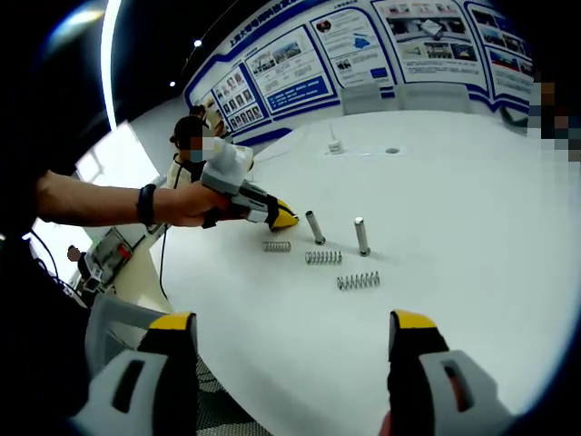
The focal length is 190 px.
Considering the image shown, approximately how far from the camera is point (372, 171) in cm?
39.3

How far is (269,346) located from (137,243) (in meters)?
4.707

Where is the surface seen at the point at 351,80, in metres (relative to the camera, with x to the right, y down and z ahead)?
(0.642, -1.603, 1.600)

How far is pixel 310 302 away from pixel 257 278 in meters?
0.102

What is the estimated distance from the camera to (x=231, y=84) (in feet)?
8.082

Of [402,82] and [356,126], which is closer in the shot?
[356,126]

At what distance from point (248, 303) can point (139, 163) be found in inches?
178.82

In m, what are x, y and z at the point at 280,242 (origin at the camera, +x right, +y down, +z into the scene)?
(-0.023, 0.030, 0.320)

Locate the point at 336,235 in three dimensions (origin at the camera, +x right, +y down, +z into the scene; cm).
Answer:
(6.6, 1.7, 29.1)

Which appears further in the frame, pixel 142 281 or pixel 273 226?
pixel 142 281

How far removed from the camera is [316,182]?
448mm

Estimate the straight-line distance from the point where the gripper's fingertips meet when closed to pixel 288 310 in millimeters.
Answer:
108

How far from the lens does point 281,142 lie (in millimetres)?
945

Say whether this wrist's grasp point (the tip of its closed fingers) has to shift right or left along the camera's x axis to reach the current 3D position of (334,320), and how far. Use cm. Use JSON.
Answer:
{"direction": "right", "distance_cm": 4.1}

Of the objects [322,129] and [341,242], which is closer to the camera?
[341,242]

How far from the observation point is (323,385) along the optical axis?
0.446 feet

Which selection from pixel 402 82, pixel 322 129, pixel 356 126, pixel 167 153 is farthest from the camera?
pixel 167 153

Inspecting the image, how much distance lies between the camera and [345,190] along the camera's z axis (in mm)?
377

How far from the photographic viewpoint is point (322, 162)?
0.528 m

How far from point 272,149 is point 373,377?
93.4 cm

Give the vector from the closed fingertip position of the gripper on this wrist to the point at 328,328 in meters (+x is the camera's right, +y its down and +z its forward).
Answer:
(0.034, 0.052, 0.060)

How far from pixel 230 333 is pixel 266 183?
1.452 feet

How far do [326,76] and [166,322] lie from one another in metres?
2.465

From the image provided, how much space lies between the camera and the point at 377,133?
0.579 metres

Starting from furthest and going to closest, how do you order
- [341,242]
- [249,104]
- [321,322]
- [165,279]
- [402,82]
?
[249,104]
[402,82]
[165,279]
[341,242]
[321,322]

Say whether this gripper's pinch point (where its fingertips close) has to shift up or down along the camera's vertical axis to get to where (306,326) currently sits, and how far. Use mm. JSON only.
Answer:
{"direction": "down", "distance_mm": 55}

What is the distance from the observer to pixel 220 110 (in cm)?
309.8
